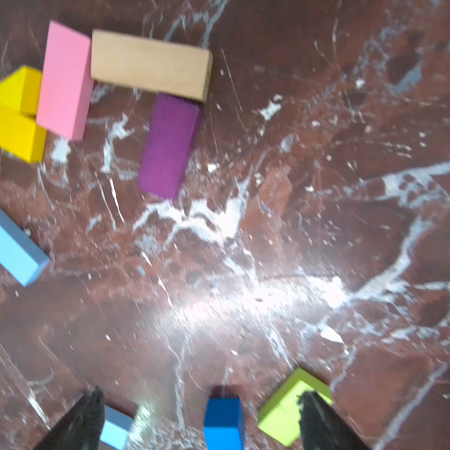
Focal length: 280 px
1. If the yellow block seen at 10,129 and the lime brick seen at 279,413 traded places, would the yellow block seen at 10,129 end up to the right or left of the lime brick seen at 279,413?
right
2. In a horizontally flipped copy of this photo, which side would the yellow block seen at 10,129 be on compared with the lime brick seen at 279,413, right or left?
right
